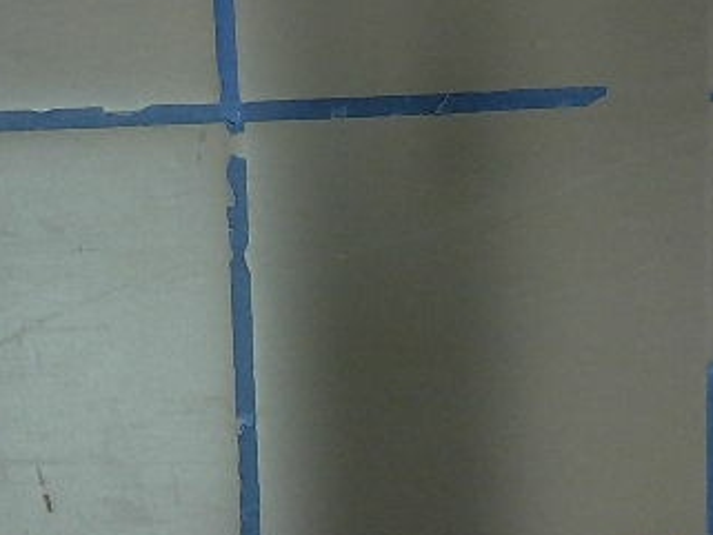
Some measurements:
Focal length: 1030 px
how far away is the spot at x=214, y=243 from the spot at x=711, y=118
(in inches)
10.0 in.
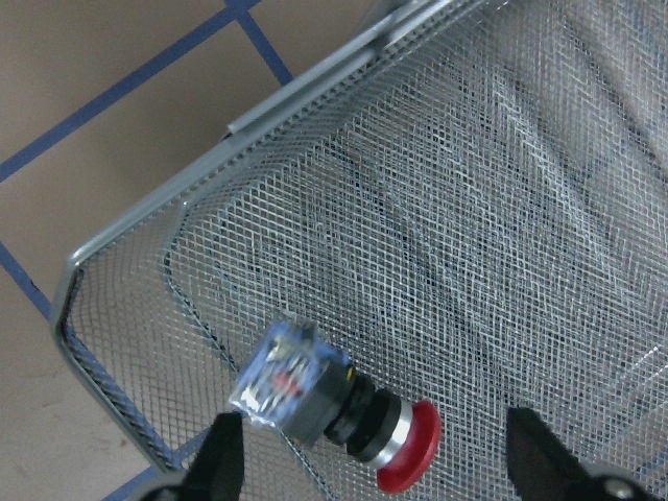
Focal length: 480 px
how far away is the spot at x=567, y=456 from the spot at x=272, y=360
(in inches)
3.7 in.
